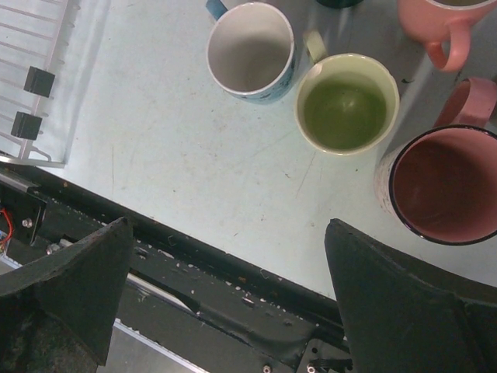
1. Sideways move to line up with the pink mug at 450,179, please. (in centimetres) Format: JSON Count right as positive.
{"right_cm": 22.3}
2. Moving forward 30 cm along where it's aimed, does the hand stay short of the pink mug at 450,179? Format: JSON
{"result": false}
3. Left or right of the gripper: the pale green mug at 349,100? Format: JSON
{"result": "right"}
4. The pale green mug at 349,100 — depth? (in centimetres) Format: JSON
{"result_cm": 36.4}
